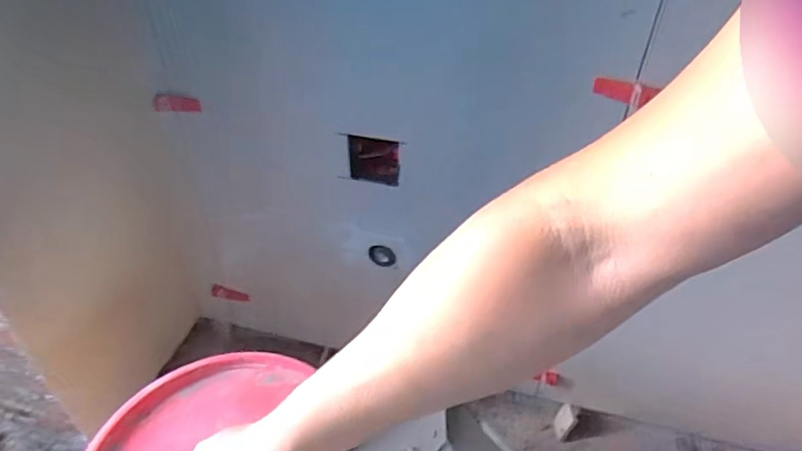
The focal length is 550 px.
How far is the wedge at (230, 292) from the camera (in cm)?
103.8
